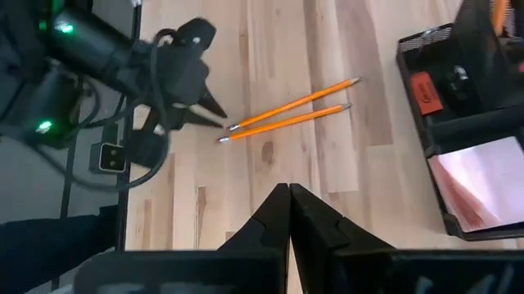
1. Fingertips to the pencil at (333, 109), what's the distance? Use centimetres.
About 23.7cm
